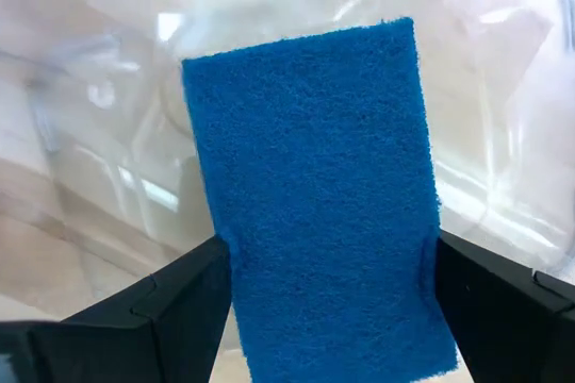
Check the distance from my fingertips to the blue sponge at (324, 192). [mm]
My estimate: 25 mm.

